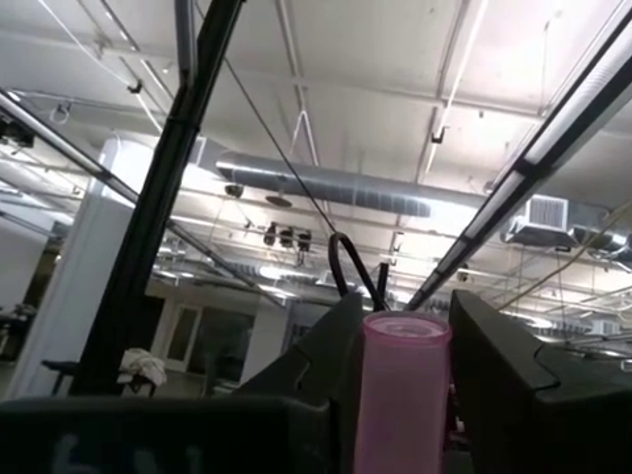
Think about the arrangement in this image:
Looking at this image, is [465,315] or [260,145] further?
[260,145]

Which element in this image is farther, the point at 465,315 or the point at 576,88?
the point at 576,88

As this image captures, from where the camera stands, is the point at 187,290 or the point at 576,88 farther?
the point at 187,290

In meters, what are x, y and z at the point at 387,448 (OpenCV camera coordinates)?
(0.016, 0.047, 0.094)

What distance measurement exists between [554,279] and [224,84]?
3573 millimetres

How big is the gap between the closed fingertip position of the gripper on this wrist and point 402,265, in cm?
454.5

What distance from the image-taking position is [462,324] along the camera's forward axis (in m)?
0.087

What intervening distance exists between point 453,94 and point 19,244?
194.44 inches

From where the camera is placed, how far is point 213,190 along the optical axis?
3.998 metres

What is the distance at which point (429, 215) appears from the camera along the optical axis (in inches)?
121.00

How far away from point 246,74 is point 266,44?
321 millimetres

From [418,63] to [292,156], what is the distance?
140.9 centimetres

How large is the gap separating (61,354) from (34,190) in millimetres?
2090

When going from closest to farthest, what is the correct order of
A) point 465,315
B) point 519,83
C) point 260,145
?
1. point 465,315
2. point 519,83
3. point 260,145

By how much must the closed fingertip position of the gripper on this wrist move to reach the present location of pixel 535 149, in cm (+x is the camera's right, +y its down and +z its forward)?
(108.7, -46.3, 195.0)

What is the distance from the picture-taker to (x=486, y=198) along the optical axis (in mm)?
2739

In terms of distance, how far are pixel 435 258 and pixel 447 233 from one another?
735 mm

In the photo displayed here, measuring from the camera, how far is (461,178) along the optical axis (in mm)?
3146

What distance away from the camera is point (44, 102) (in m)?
3.571

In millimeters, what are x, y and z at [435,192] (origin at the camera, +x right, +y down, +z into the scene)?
(858, -315, 2999)

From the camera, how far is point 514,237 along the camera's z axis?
10.949 ft

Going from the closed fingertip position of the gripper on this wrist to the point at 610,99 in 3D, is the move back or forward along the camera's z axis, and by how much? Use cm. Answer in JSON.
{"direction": "forward", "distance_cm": 144.9}

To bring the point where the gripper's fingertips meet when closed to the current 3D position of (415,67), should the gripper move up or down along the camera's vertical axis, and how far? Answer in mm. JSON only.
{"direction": "up", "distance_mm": 966}

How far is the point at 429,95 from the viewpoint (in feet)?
8.224

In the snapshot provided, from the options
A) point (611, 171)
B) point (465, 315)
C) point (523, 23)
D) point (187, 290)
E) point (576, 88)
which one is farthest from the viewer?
point (187, 290)

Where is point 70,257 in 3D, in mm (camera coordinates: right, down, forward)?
(-1960, 166, 3654)

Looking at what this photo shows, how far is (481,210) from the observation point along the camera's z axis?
2.705m
